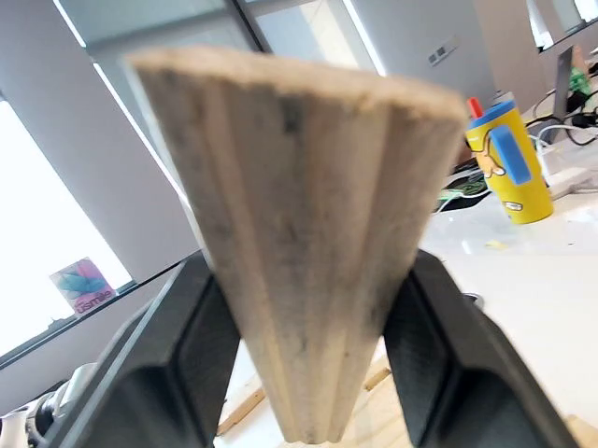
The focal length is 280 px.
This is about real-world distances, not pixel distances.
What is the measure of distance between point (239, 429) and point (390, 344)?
0.40 m

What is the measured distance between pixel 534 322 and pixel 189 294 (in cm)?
37.3

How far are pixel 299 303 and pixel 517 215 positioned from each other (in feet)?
1.93

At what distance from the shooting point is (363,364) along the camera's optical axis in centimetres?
8.9

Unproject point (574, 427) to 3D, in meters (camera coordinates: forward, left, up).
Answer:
(0.189, -0.187, -0.131)

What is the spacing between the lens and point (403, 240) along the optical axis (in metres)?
0.06

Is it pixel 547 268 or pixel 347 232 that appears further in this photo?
pixel 547 268

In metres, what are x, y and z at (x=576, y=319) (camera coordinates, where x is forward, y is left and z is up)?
(0.280, -0.274, -0.082)

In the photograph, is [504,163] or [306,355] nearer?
[306,355]

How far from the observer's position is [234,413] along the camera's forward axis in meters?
0.41

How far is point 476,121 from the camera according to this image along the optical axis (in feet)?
1.58

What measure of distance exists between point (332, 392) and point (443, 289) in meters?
0.06

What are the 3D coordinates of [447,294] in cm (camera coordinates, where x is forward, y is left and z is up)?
(6.1, -3.1, -1.2)

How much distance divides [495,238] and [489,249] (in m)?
0.04

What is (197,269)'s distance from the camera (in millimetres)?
67

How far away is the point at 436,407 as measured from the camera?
0.193 ft

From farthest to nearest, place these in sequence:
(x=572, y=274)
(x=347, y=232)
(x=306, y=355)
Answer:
(x=572, y=274), (x=306, y=355), (x=347, y=232)

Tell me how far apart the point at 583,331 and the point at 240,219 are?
14.13 inches

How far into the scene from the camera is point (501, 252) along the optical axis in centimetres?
45.7

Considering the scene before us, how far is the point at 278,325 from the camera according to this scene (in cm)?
7.2

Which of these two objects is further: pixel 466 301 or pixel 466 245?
pixel 466 245

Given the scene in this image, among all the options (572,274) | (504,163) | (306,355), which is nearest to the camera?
(306,355)

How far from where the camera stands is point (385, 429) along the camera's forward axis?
0.26 metres
